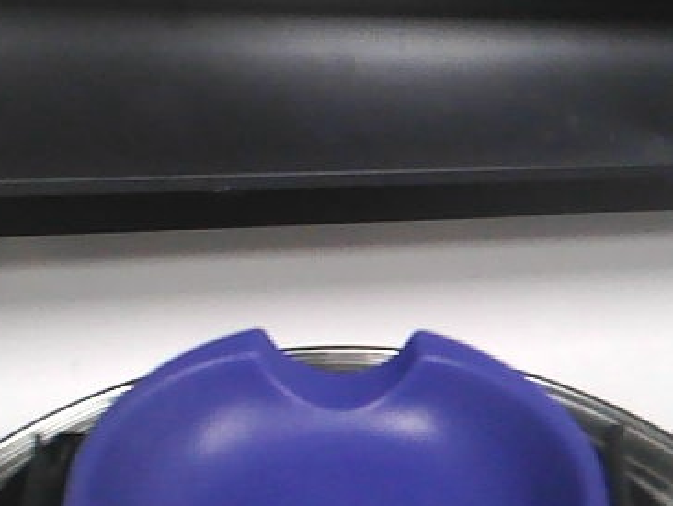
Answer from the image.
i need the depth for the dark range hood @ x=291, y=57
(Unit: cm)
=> 39 centimeters, roughly.
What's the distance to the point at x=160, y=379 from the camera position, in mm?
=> The point at x=160, y=379 sits about 108 millimeters away.
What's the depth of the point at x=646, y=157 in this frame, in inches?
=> Approximately 17 inches.
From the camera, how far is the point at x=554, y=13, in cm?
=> 43 centimeters, roughly.
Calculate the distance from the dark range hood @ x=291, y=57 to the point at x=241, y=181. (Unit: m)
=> I get 0.07 meters.
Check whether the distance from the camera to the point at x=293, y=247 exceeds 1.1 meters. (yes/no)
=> no
